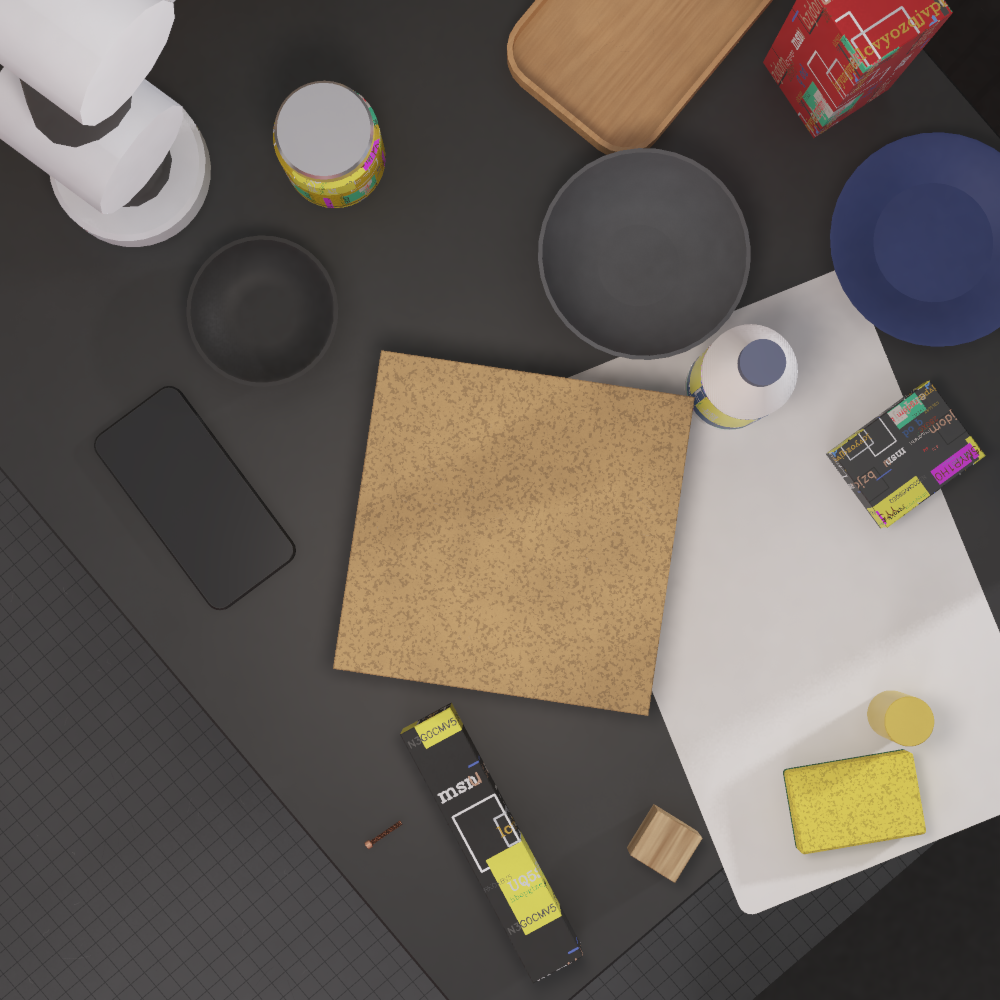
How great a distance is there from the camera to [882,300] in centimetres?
142.8

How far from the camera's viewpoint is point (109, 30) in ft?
3.526

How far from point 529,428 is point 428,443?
0.072 metres

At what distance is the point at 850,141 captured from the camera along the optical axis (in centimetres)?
144.3

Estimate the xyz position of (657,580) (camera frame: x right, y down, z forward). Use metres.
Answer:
(0.111, 0.057, 1.361)

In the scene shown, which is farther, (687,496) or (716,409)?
(687,496)

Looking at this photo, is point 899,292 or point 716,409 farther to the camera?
point 899,292

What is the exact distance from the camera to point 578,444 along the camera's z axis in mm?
1364

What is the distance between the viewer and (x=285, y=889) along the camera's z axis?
230.4 cm

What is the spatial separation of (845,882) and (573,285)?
3.717 feet

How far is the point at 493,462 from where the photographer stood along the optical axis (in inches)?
53.69

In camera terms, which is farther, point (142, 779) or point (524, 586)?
point (142, 779)

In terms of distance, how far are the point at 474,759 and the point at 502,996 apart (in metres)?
0.187

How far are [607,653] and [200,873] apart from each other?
109.3cm

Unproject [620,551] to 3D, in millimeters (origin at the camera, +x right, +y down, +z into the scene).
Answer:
(85, 36, 1362)

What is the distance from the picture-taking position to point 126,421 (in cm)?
142.7

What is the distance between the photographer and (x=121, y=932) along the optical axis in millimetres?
2303
